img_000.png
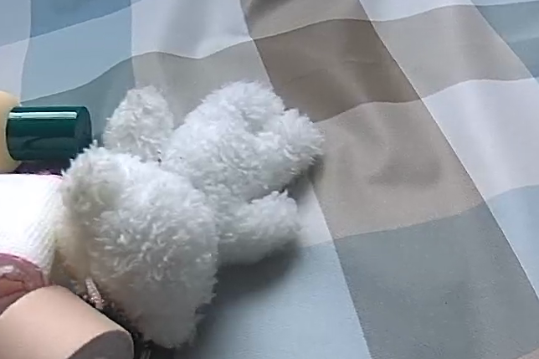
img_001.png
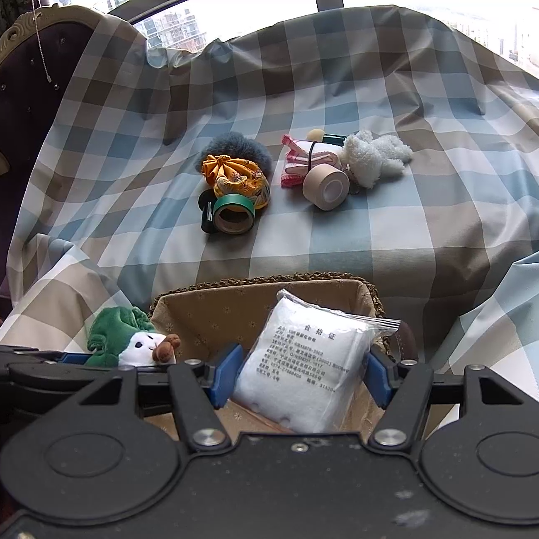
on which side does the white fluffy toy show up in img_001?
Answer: right
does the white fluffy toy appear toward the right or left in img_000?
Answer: left
